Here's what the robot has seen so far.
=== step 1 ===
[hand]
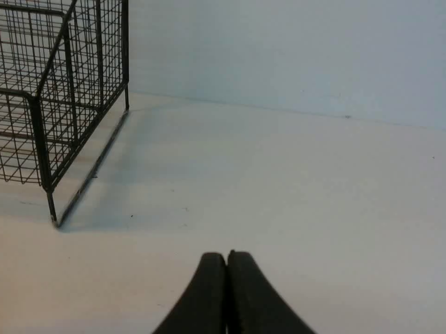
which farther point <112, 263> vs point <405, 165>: Point <405, 165>
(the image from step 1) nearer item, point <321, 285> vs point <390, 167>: Point <321, 285>
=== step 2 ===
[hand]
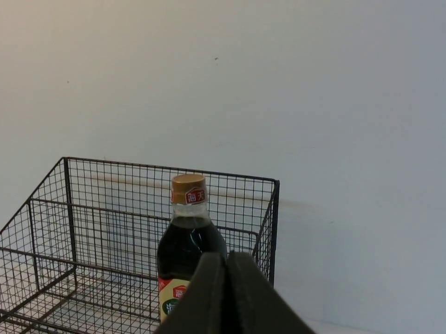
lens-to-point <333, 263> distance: 0.638 meters
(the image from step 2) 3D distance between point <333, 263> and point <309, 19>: 0.350 meters
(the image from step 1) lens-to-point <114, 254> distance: 0.334 meters
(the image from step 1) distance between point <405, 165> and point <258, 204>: 0.199 meters
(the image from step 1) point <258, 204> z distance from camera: 0.406 meters
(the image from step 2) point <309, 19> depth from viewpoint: 0.551 meters
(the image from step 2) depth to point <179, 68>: 0.627 meters
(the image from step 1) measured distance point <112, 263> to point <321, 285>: 0.163 meters
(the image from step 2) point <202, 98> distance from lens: 0.629 meters
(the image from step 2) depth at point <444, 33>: 0.510 meters
